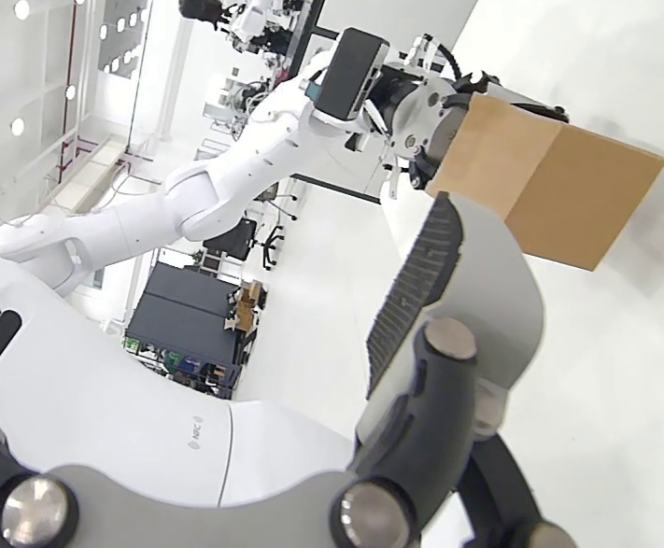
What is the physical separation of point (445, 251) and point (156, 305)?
196.54 inches

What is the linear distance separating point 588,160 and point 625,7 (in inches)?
9.66

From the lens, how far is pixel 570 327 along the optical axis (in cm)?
41.3

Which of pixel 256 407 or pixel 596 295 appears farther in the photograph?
pixel 256 407

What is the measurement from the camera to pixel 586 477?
0.36m

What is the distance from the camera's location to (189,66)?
561.1 cm

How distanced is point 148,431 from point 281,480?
0.14m

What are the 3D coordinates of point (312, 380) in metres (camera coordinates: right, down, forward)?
(-0.173, 0.735, 3.295)

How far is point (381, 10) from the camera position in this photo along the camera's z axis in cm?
95.7

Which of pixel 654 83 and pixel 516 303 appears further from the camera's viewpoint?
pixel 654 83

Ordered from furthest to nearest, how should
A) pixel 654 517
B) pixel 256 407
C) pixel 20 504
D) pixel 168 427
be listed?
pixel 256 407 → pixel 168 427 → pixel 654 517 → pixel 20 504

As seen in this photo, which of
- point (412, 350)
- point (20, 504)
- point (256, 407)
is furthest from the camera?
point (256, 407)

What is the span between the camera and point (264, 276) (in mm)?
5493

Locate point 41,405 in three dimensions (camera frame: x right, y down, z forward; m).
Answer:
(-0.271, 0.129, 0.386)

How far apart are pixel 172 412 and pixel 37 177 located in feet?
20.94

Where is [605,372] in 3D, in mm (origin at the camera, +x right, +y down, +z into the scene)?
(188, 68, 373)

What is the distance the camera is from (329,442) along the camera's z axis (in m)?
0.56

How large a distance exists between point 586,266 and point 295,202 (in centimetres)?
509.9

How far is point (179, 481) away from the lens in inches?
17.11

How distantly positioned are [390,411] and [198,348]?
197.13 inches

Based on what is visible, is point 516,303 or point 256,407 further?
point 256,407

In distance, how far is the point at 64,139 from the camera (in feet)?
18.22

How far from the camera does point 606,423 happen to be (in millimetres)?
363
